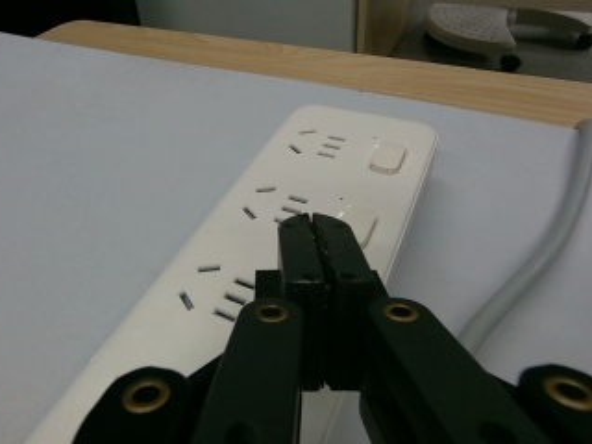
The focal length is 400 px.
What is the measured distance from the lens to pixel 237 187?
0.161 m

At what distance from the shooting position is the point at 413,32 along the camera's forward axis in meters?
1.708

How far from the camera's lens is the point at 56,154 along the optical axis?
23.8 centimetres

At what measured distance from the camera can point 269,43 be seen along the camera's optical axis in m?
0.377

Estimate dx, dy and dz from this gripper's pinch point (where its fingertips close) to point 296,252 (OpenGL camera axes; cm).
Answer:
(-0.3, 0.0, 2.5)

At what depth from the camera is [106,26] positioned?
44.4cm

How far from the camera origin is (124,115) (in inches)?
10.42

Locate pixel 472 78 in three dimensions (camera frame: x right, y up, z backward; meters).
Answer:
(0.131, 0.107, -0.306)

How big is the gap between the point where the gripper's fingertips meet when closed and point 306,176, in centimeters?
5.6

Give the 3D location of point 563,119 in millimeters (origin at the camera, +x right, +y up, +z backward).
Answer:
(169, 65, -262)

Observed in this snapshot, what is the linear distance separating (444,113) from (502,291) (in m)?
0.125

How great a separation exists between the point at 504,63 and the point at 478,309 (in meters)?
1.607

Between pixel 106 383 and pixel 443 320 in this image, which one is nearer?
pixel 106 383

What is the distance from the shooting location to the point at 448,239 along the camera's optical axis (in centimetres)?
17.4

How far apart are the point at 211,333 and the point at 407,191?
0.089m

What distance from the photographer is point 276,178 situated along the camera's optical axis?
0.163m

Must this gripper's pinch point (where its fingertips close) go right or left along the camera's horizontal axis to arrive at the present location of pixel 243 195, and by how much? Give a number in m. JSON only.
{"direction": "left", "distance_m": 0.024}

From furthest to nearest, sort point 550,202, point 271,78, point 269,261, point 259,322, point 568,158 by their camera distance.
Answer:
point 271,78 → point 568,158 → point 550,202 → point 269,261 → point 259,322

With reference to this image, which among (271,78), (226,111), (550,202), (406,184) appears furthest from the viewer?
(271,78)

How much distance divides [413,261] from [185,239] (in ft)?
0.329

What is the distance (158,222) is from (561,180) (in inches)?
7.58

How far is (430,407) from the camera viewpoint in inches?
2.01

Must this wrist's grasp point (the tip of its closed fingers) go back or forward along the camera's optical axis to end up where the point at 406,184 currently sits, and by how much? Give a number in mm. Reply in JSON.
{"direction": "forward", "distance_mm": 44}

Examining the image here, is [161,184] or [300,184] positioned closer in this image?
[300,184]

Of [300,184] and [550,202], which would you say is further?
[550,202]

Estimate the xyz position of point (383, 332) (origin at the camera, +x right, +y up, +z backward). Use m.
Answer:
(0.014, -0.018, -0.066)

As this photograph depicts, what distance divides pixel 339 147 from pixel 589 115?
191mm
